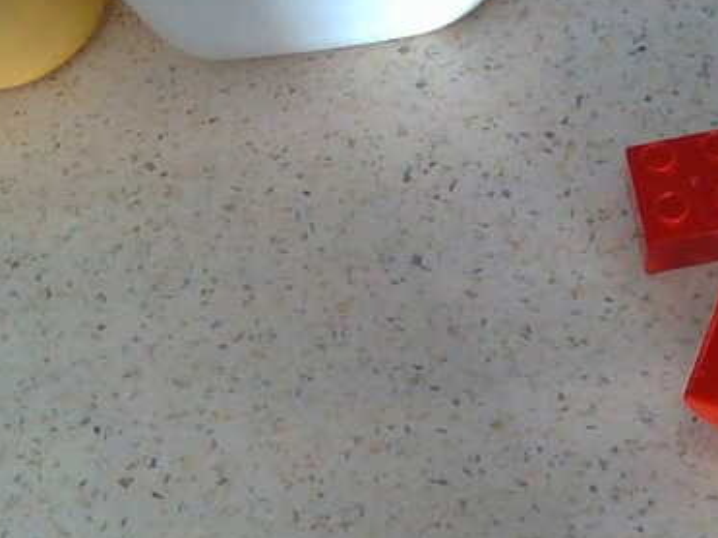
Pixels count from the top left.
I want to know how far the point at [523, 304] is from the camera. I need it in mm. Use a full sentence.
From the look of it, the point at [523, 304] is 218 mm from the camera.

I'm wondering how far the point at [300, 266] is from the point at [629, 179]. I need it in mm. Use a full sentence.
The distance separating the point at [629, 179] and the point at [300, 266] is roughly 106 mm.

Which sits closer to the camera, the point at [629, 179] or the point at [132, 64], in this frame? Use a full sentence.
Comparing how far the point at [629, 179] and the point at [132, 64] are from the camera, the nearer is the point at [629, 179].

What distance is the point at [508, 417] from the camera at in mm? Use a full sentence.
The range from the camera to the point at [508, 417] is 206 mm.

